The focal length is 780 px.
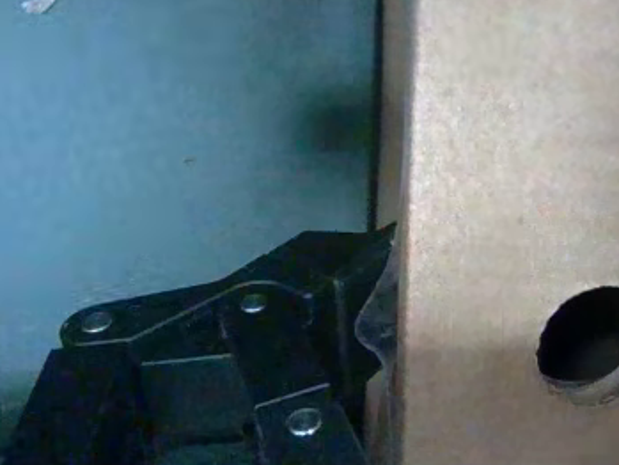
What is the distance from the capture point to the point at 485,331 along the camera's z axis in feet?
0.366

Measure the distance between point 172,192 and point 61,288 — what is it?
0.140 feet

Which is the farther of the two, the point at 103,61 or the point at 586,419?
the point at 103,61

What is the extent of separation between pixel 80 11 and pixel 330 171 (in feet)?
0.260

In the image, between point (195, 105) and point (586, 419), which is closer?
point (586, 419)

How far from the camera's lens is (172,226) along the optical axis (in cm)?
24.0

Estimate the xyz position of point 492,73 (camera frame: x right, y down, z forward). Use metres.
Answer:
(0.025, -0.021, 0.102)

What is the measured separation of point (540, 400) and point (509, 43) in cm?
5.4

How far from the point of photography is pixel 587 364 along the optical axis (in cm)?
12.3

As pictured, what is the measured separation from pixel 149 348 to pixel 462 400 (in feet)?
0.145

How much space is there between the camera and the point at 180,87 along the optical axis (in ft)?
0.744

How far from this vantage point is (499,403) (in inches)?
4.51

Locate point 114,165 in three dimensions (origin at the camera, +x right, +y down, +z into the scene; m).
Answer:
(-0.053, -0.019, 0.234)

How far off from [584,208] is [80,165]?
16.3 centimetres

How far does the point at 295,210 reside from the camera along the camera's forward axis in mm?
240

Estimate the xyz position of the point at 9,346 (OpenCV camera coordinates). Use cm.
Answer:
(-8.4, 3.2, 25.1)

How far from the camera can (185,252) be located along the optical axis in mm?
243

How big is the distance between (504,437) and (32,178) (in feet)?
0.537

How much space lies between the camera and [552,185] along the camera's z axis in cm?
10.6

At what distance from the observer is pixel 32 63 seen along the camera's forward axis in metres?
0.223
